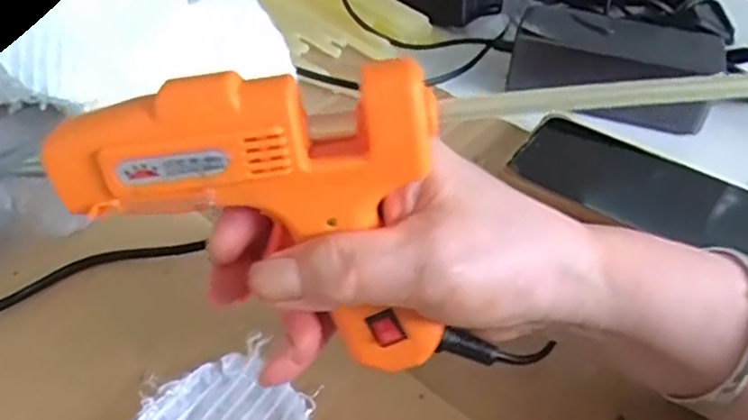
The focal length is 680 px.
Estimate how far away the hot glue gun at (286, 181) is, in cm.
21.8
